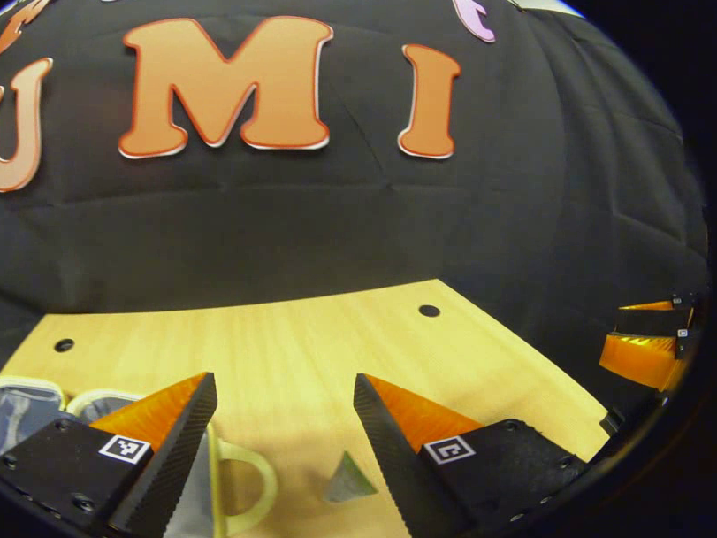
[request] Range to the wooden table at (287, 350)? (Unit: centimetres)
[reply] 51.4 cm
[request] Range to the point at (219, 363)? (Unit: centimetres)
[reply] 45.1 cm
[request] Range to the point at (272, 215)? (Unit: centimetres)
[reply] 51.9 cm
